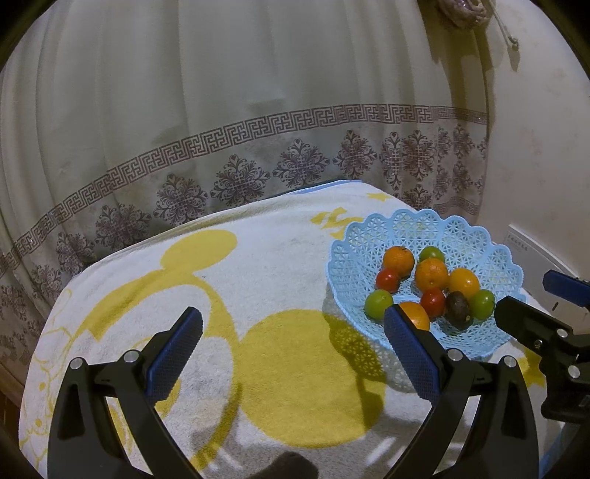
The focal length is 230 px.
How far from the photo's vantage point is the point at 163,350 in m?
0.070

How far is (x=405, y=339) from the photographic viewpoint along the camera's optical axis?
0.274 ft

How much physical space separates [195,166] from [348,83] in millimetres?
425

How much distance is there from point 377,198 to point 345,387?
1.136 ft

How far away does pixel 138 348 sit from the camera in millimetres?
217

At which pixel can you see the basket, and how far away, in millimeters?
(424, 219), 266 millimeters

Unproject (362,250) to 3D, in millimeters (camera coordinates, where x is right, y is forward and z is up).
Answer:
(82, 259, -9)

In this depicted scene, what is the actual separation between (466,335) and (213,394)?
248 millimetres

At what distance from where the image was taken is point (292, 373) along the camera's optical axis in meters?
0.185

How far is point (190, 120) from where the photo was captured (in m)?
0.396

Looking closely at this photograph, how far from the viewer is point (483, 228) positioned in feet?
0.676

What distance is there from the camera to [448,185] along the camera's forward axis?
2.461 feet

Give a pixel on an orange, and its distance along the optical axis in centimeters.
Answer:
[419, 313], 16.7 centimeters

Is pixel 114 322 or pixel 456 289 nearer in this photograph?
pixel 456 289

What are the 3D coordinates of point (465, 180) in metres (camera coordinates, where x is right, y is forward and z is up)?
(0.726, 0.727, 0.265)

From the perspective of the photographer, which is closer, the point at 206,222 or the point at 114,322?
the point at 114,322

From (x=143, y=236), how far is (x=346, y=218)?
47.0cm

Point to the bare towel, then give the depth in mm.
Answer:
(258,265), 318 mm

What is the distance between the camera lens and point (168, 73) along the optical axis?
31.9cm

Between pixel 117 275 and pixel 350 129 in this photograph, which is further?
pixel 350 129
